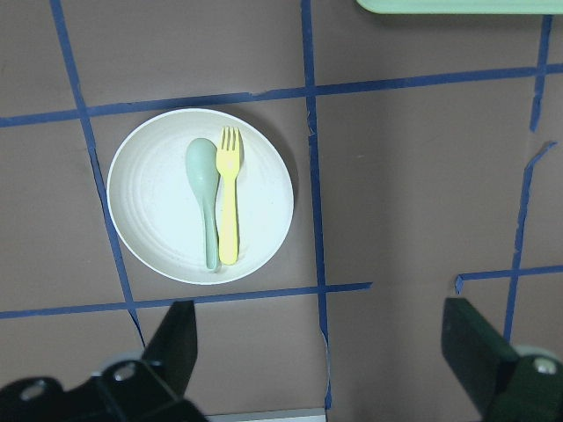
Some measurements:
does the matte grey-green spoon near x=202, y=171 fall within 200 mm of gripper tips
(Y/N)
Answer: N
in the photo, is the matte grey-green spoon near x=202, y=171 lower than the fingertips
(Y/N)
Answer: N
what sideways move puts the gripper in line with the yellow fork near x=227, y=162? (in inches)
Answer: left by 3.2 in
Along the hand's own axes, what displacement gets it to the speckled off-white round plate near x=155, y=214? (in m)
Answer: left by 0.170 m, down by 0.031 m, forward by 0.304 m
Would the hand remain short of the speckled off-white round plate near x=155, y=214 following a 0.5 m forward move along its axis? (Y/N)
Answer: N
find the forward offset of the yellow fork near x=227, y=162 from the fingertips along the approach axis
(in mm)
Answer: about 281 mm
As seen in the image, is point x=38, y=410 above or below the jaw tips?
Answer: below
